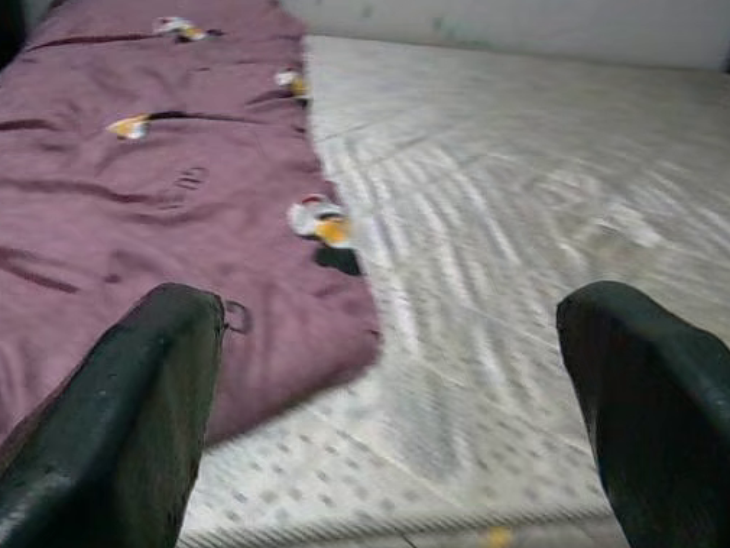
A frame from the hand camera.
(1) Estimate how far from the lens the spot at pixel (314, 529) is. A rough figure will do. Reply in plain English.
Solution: Seen from the camera, the spot at pixel (314, 529) lies at a depth of 0.34 metres.
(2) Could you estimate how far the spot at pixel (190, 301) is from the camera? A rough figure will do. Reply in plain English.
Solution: The z-distance from the camera to the spot at pixel (190, 301) is 0.09 metres.
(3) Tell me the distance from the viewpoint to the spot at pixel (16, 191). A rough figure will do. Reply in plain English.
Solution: Seen from the camera, the spot at pixel (16, 191) lies at a depth of 0.57 metres.
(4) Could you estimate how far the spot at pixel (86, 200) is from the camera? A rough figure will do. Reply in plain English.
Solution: The spot at pixel (86, 200) lies at roughly 0.57 metres from the camera.
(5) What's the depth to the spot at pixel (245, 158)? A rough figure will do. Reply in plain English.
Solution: Judging by eye, the spot at pixel (245, 158) is 0.67 metres from the camera.
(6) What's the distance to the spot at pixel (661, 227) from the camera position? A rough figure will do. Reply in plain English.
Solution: The distance from the camera to the spot at pixel (661, 227) is 0.74 metres.
